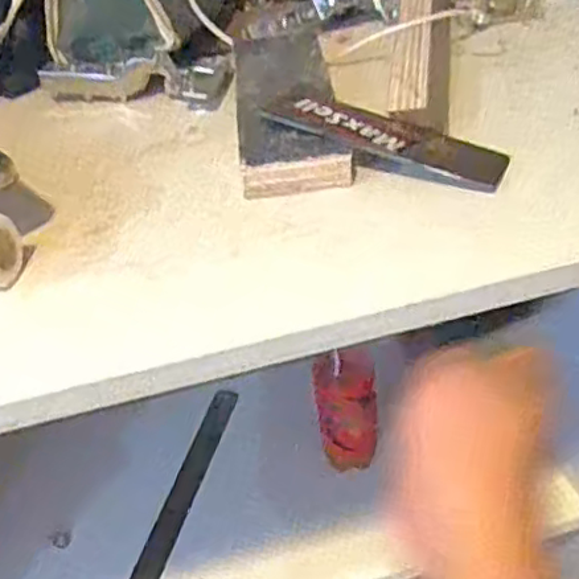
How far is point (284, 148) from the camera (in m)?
0.448
